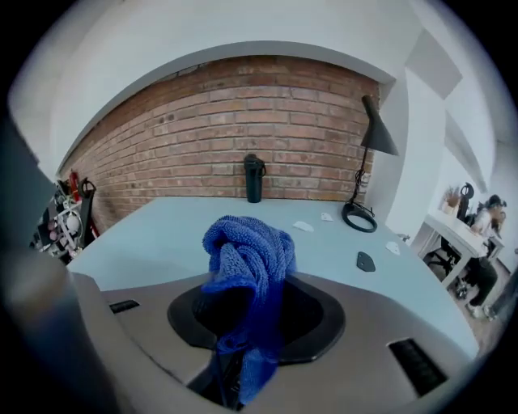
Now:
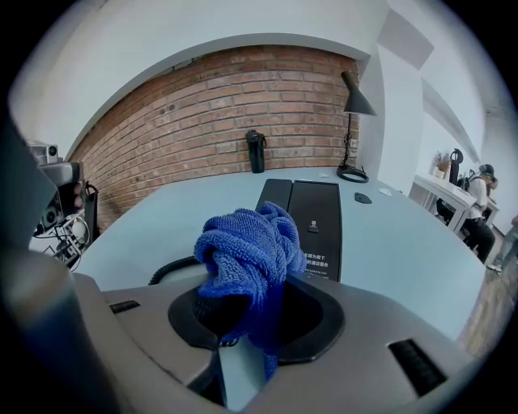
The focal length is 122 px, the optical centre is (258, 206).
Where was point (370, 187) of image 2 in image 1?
[376, 239]
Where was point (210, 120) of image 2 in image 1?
[208, 137]
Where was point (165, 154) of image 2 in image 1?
[160, 166]
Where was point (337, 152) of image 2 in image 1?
[346, 186]
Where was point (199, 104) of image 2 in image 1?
[199, 118]
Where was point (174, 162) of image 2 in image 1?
[168, 176]
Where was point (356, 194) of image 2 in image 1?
[360, 254]
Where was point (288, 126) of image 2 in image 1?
[294, 153]
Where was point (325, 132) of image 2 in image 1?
[335, 163]
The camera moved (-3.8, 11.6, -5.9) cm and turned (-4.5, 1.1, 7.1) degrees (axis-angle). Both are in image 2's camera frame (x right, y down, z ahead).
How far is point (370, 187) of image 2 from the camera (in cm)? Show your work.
In image 1: (376, 239)
Lens distortion: too large to triangulate
Estimated depth ≈ 38.1 cm
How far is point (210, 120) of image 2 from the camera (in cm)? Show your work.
In image 1: (208, 137)
Lens distortion: too large to triangulate
Estimated depth ≈ 54.7 cm
